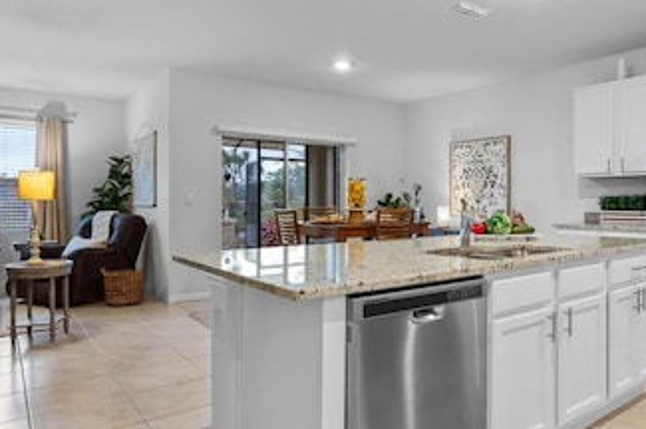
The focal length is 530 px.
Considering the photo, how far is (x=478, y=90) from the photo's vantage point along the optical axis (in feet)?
20.4

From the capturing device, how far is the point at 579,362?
7.31 ft

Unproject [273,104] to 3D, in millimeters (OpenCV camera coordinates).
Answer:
(-531, -1332, 6473)

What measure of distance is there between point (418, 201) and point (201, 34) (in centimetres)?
374

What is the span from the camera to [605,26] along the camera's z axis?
3.88 metres

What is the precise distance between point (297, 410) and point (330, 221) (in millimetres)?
3891

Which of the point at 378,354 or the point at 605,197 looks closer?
the point at 378,354

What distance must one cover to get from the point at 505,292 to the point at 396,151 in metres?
5.70

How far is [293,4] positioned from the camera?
3.81 meters

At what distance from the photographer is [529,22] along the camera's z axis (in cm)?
391

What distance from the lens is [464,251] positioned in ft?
7.83

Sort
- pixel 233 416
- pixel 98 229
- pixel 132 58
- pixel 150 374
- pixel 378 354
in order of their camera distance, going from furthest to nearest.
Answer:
1. pixel 98 229
2. pixel 132 58
3. pixel 150 374
4. pixel 233 416
5. pixel 378 354

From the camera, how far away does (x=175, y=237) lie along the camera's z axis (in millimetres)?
5994

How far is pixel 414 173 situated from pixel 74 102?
4.54 metres

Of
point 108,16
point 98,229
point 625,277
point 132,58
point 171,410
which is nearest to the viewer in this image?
point 625,277

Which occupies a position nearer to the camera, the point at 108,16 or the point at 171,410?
the point at 171,410

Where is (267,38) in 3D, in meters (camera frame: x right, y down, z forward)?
(-0.43, -1.53, 4.66)

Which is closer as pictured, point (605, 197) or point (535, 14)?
point (535, 14)

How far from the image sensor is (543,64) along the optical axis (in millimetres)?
5100

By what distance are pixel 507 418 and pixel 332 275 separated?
3.12 ft

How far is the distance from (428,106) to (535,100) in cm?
182

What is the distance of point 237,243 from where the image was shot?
6.71 meters

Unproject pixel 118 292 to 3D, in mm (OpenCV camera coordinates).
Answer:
(-2064, 813, 5956)
